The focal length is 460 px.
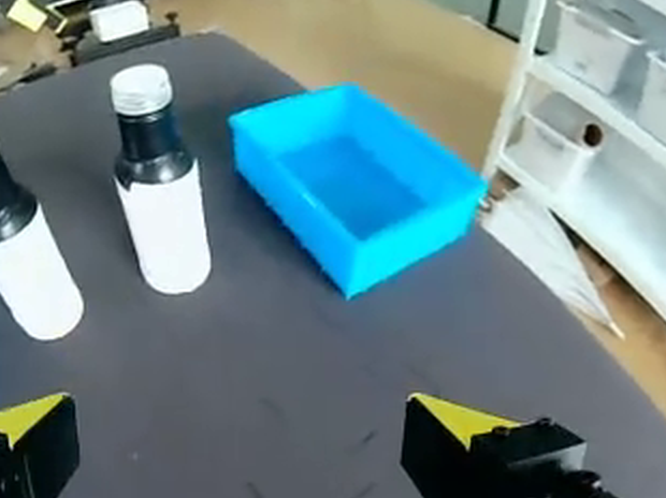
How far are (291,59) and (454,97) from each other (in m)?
0.96

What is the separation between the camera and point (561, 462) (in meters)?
0.07

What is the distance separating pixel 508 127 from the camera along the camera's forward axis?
1.53 meters

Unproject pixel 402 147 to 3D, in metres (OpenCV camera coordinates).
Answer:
(0.082, -0.116, 0.508)

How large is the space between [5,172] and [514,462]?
309mm

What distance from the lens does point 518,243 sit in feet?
4.55

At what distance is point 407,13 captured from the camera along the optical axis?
128.17 inches

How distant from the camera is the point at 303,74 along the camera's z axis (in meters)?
2.36

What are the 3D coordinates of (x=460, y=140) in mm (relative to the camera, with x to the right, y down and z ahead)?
(613, -504, 2051)

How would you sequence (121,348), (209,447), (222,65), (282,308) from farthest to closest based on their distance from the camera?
(222,65) → (282,308) → (121,348) → (209,447)

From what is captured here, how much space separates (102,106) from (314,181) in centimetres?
36.2

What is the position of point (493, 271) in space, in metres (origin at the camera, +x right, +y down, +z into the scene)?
(0.162, 0.023, 0.440)

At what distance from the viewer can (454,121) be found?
216.4 centimetres

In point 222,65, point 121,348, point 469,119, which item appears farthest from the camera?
point 469,119

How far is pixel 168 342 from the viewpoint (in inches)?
13.90

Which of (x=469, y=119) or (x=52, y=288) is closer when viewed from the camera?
(x=52, y=288)

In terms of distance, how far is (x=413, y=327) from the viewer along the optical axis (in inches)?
15.33

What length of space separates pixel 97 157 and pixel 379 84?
6.748 ft

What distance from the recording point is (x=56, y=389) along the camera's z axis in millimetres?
305

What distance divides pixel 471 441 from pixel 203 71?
72.2cm

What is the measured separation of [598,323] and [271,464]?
51.19 inches

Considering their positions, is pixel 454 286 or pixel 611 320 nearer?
pixel 454 286

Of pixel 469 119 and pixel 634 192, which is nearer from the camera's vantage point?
pixel 634 192
